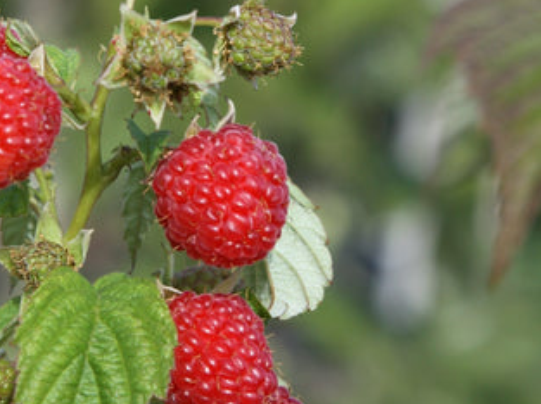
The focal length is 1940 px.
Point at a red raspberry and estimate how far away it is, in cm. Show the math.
Location: (222, 195)
Edges: (218, 130), (227, 266)
Span in the image = √((227 - 218)² + (266 - 130)²) = 136 px
Physical span ≈ 2.0 cm
Depth = focal length × physical span / span in the image = 1940 × 2.0 / 136 = 28.5 cm
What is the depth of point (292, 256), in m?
0.301
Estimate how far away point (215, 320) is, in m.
0.287
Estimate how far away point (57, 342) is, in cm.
28.2
